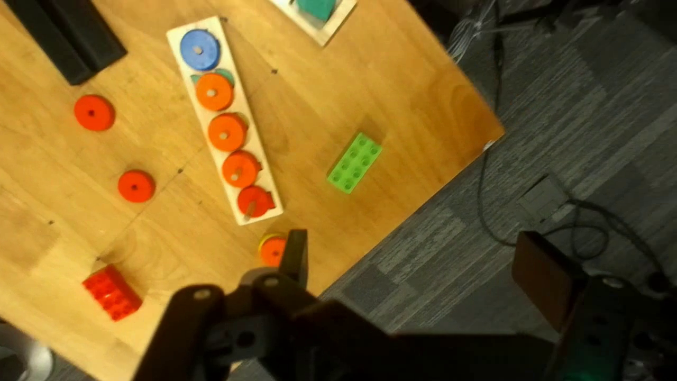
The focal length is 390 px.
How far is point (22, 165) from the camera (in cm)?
42.3
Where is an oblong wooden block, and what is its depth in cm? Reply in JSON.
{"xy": [240, 103], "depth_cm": 40.4}
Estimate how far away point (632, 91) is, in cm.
131.0
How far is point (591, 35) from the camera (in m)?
1.248
